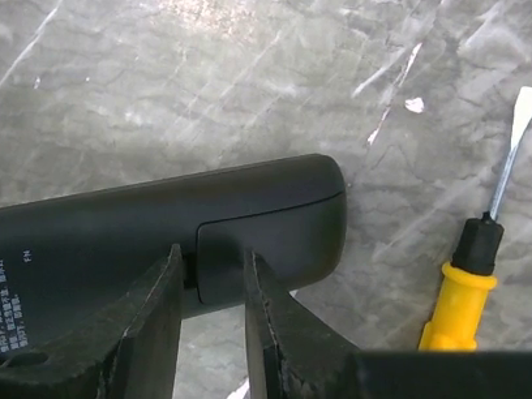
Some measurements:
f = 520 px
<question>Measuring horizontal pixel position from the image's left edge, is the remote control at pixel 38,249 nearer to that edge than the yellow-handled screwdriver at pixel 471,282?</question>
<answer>yes</answer>
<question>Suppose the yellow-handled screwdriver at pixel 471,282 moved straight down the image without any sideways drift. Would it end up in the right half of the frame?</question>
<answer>yes</answer>
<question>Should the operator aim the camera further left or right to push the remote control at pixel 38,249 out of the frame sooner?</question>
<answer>right</answer>
